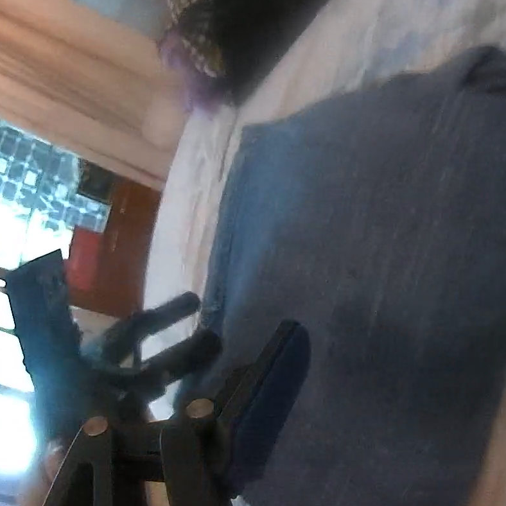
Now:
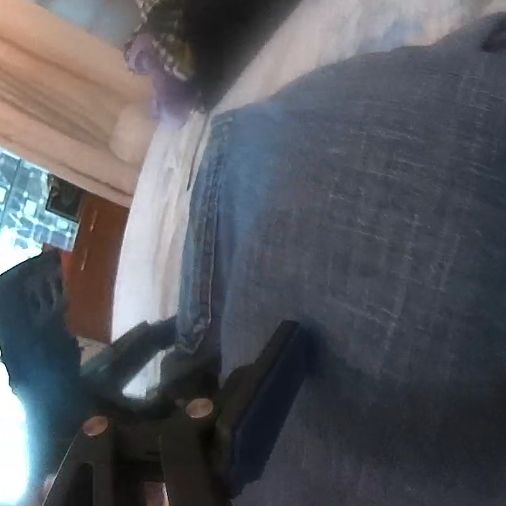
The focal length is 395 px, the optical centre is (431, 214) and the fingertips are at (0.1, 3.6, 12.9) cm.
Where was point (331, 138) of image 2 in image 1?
[332, 163]
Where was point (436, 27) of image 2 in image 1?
[441, 45]
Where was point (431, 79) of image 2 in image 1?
[414, 116]
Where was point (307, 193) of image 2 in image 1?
[310, 209]
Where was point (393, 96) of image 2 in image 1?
[383, 129]
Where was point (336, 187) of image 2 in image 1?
[334, 204]
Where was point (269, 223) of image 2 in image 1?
[279, 232]
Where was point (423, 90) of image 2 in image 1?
[407, 126]
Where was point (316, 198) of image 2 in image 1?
[318, 213]
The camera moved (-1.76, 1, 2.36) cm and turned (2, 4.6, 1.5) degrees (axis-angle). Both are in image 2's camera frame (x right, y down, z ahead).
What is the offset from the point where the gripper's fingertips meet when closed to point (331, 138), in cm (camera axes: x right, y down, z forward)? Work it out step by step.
Match in image 1: (332, 163)
Lens distortion: small
Without the rotation = (332, 163) rotated by (-2, -4.6, -1.5) degrees = (297, 179)
Disparity in y = 179 - 138 = 41 px
Pixels from centre = 179 - 214 = -35 px
Depth = (focal length * move down - pixels from centre * move ahead) / disparity = (395 * 1 - (-35) * 2.36) / 41 = (395 - (-82.6)) / 41 = 477.6 / 41 = 11.6 cm
Right of the camera = (x - centre x) * depth / focal length = (331 - 431) * 11.6 / 395 = -2.9 cm
Down from the camera = (y - centre y) * depth / focal length = (138 - 214) * 11.6 / 395 = -2.2 cm
Offset = (right, down, depth) - fingertips = (-2.9, -2.2, 11.6) - (0.1, 3.6, 12.9) = (-3.0, -5.8, -1.3) cm
Is that point where the fingertips would close? no
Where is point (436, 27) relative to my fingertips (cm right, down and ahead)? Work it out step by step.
Match in image 1: (441, 45)
Lens distortion: too large to triangulate
Depth: about 20.2 cm
Right of the camera: about 0.3 cm
Down from the camera: about -10.4 cm
Offset = (right, down, depth) - fingertips = (0.3, -10.4, 20.2) - (0.1, 3.6, 12.9) = (0.2, -14.0, 7.3) cm
Is that point where the fingertips would close? no
